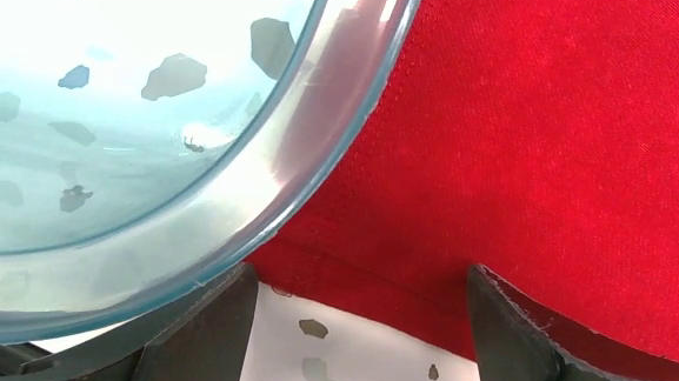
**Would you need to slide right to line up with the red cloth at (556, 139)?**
Yes

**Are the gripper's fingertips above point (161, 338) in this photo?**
Yes.

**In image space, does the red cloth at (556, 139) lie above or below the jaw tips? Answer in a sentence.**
In the image, the red cloth at (556, 139) is above the jaw tips.

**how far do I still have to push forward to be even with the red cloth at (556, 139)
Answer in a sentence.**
Projected onto the approach axis, the distance from the fingertips to the red cloth at (556, 139) comes to 1.4 inches.

